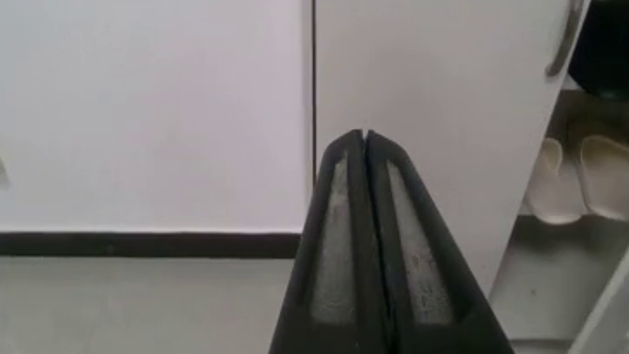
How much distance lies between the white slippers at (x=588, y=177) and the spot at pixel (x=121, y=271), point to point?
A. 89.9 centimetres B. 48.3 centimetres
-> A.
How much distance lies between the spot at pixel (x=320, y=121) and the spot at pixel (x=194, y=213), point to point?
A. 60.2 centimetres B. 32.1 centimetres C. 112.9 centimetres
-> A.
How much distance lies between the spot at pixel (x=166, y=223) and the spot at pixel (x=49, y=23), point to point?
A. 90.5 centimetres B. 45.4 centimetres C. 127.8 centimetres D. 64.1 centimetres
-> B.
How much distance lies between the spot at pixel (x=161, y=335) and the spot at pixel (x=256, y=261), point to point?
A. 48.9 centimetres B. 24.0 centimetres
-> B.
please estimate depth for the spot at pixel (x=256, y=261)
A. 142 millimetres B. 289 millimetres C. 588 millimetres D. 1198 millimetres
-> D.
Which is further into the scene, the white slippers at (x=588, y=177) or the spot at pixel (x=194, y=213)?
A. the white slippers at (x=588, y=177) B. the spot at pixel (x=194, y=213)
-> B.
